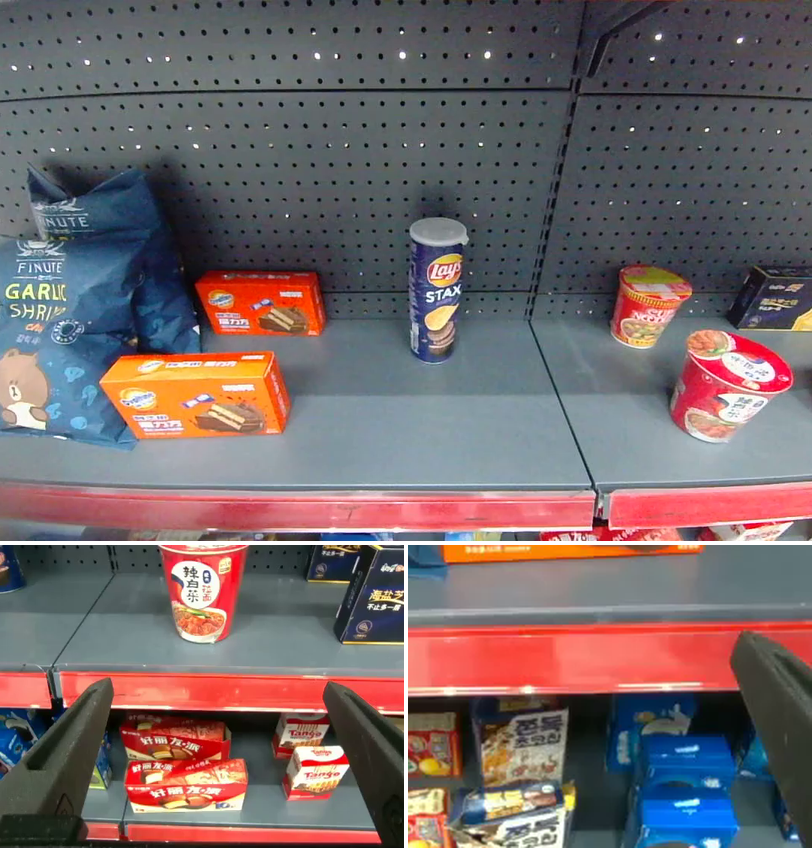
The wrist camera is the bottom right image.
From the viewpoint of this photo, the spot at 773,654 is 12 cm away.
Seen from the camera, the spot at 622,592 lies at a depth of 32 cm.
Measured point to point, the spot at 734,575 and the spot at 599,598 are 9 cm apart.
The camera sees the spot at 527,654 at a depth of 30 cm.
The scene depth at the spot at 802,575 is 36 cm.
Measured from the camera, the spot at 550,550 is 33 cm away.
A string stretched from the spot at 802,575 to the spot at 527,654 would measure 19 cm.
The depth of the spot at 734,575 is 35 cm.
